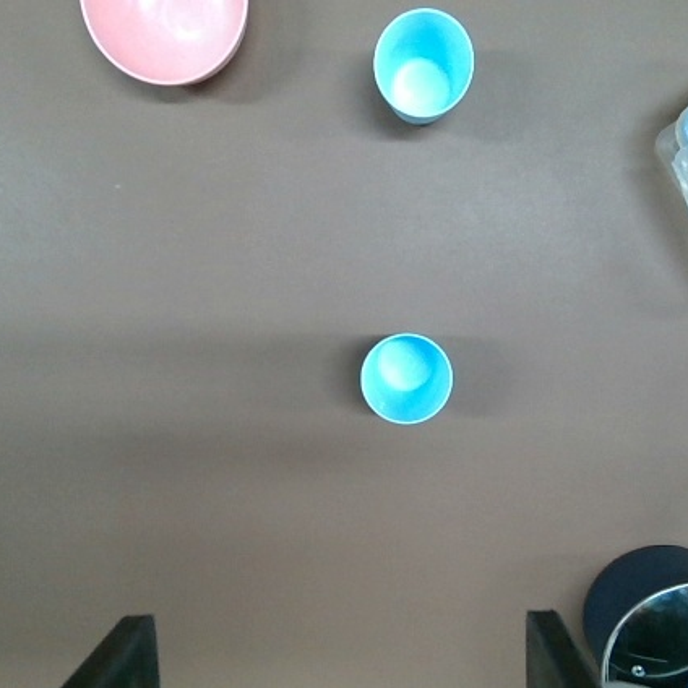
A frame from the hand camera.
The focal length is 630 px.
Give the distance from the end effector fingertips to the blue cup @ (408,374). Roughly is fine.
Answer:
About 45 centimeters.
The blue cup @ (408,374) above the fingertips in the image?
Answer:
Yes.
